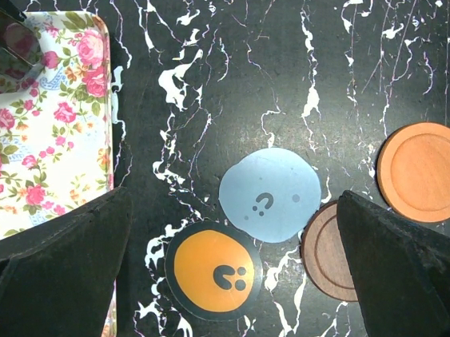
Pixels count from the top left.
> In the camera image, which side of the yellow-orange coaster @ (213,263) is the hand on: right or left?
right
> vertically in the picture, does the yellow-orange coaster @ (213,263) go down or up to reach the floral tray @ (41,124)?
up
> The gripper should back off from the floral tray @ (41,124); which way should it move sideways?
right
> Does 240mm of forward motion overshoot the floral tray @ (41,124), in terms of where the gripper's fingertips end up?
Yes
